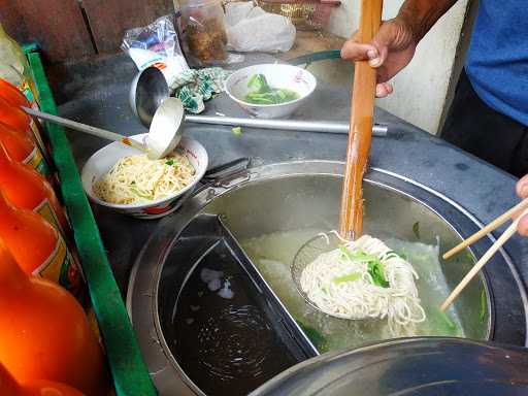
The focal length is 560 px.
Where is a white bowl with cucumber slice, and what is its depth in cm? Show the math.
Pixel: (270, 89)
Opposite edges: (226, 91), (315, 88)
Size in pixels = √((315 - 226)² + (91 - 88)²) = 89 px
Physical size ≈ 15.1 cm
Depth = focal length × physical size / size in pixels = 560 × 15.1 / 89 = 95.0 cm
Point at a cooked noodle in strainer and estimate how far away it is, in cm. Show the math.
Pixel: (365, 285)
Opposite edges: (306, 266), (423, 308)
Size in pixels = √((423 - 306)² + (308 - 266)²) = 124 px
Physical size ≈ 16.8 cm
Depth = focal length × physical size / size in pixels = 560 × 16.8 / 124 = 75.9 cm
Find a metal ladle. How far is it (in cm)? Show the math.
Pixel: (160, 90)
Opposite edges: (131, 94), (395, 135)
Size in pixels = √((395 - 131)² + (135 - 94)²) = 267 px
Physical size ≈ 43.5 cm
Depth = focal length × physical size / size in pixels = 560 × 43.5 / 267 = 91.2 cm
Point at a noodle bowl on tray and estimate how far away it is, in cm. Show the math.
Pixel: (142, 177)
Opposite edges: (83, 185), (205, 169)
Size in pixels = √((205 - 83)² + (185 - 169)²) = 123 px
Physical size ≈ 16.7 cm
Depth = focal length × physical size / size in pixels = 560 × 16.7 / 123 = 76.0 cm
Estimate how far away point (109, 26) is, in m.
1.058
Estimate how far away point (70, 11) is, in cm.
100.8
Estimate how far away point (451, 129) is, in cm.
104.2
